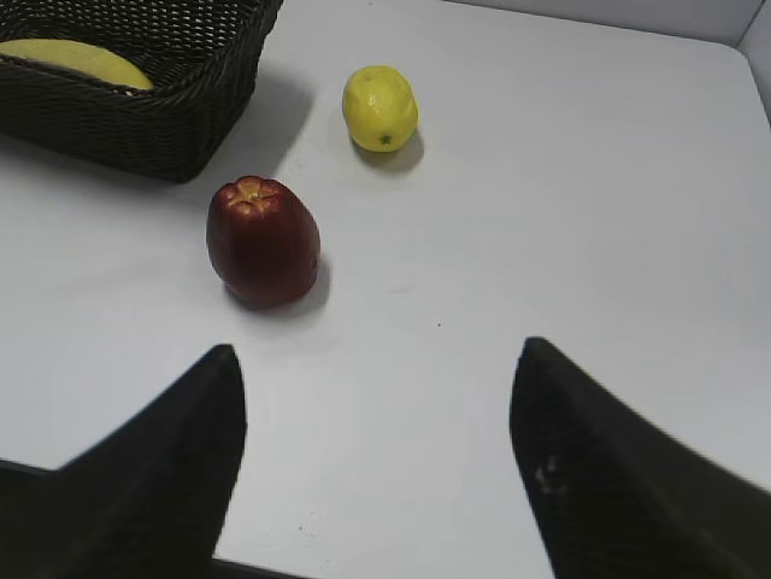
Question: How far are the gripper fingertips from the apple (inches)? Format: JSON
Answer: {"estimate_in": 10.3}

